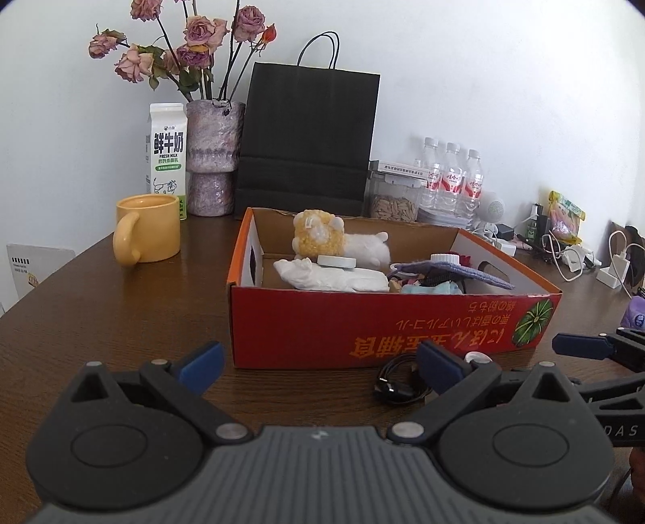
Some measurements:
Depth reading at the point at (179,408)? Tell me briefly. Measured from the camera, the point at (179,408) is 0.064m away.
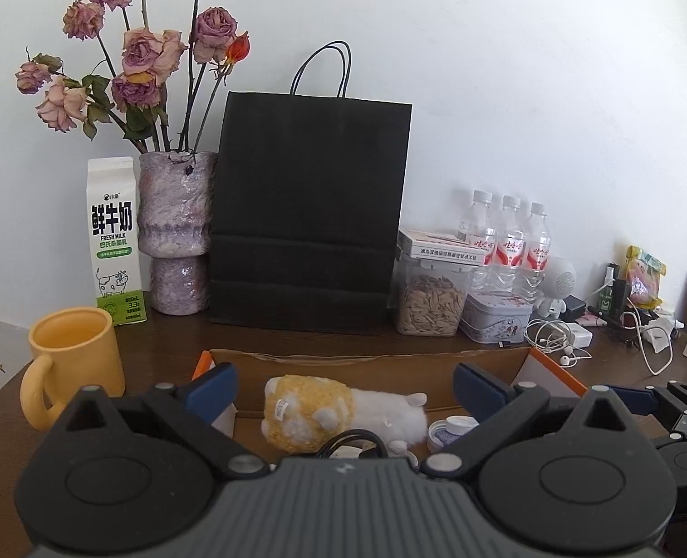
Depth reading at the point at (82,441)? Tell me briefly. Measured from the camera, the point at (82,441) is 0.052m away.
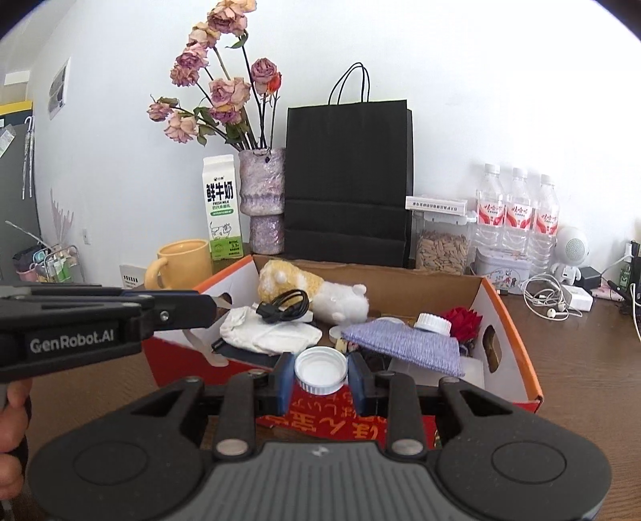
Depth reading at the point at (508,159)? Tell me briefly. Measured from the camera, the point at (508,159) is 0.479m away.
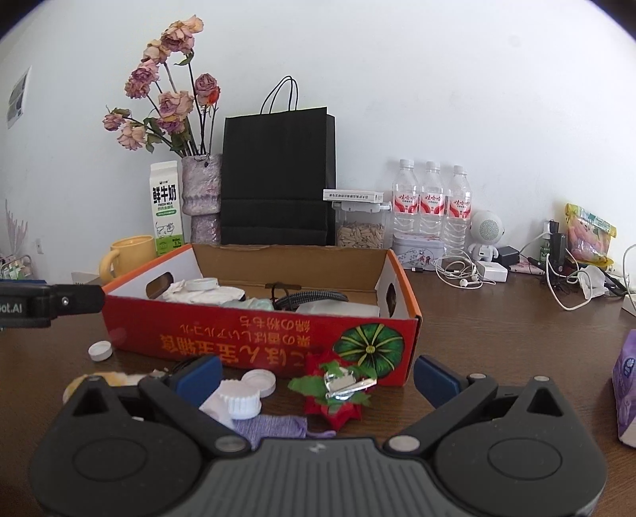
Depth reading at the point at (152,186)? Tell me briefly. Measured from the camera, the point at (152,186) is 0.586m away.
